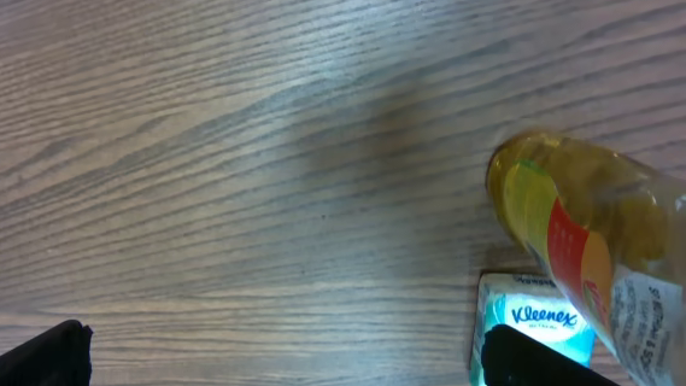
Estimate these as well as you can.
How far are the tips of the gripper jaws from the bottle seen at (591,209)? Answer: Right now, the bottle seen at (591,209) is 0.097 metres from the gripper tips.
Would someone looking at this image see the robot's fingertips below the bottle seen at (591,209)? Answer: Yes.
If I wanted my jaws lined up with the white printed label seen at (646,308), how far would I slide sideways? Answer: To line the gripper up with the white printed label seen at (646,308), it needs to move 0.082 metres right.
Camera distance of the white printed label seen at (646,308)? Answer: The camera's distance to the white printed label seen at (646,308) comes out to 0.091 metres.
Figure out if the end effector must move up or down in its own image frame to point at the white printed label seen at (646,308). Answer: In the wrist camera frame, the gripper points at the white printed label seen at (646,308) by going up.
